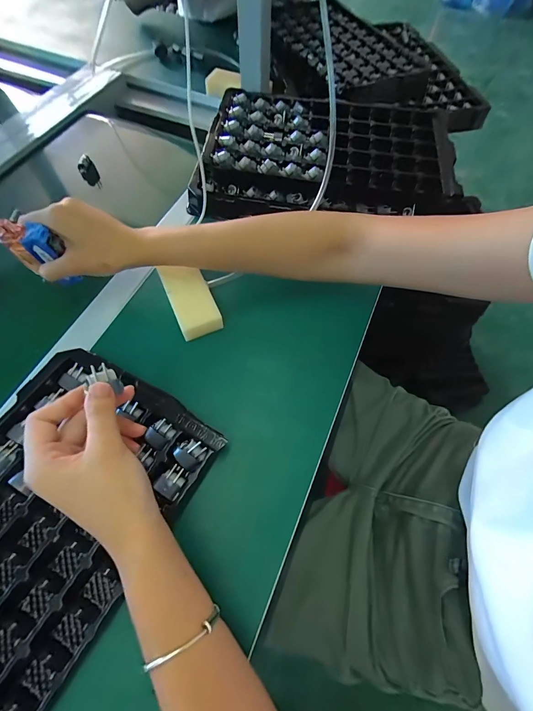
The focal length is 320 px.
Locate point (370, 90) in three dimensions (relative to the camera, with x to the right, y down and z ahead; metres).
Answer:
(0.179, -0.455, 0.547)

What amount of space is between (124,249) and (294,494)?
0.325 m

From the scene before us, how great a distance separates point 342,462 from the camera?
494 mm

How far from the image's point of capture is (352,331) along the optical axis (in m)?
0.367

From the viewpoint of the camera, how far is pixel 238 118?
0.492 metres

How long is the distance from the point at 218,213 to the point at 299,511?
41.3 cm

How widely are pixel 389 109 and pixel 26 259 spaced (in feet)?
1.862

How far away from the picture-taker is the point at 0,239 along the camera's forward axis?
33.4 centimetres

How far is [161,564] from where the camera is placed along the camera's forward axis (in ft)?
0.748

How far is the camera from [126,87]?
69.6 cm

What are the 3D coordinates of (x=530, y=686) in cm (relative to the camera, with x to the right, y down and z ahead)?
(14.7, 18.4, 17.7)

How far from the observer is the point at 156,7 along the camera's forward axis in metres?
0.772

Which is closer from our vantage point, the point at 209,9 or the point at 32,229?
the point at 32,229

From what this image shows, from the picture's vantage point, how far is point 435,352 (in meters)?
1.010

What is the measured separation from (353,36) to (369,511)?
0.887 meters

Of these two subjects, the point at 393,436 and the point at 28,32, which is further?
the point at 28,32

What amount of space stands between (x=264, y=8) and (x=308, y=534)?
77.6 centimetres

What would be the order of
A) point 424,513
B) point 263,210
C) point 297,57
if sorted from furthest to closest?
1. point 297,57
2. point 263,210
3. point 424,513

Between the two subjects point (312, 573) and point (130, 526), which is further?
point (312, 573)

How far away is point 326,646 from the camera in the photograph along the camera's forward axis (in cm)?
38.4

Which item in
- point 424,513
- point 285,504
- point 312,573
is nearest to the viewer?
point 285,504

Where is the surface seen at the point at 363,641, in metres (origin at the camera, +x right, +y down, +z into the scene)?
(0.112, 0.332, 0.370)

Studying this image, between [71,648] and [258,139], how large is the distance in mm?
630
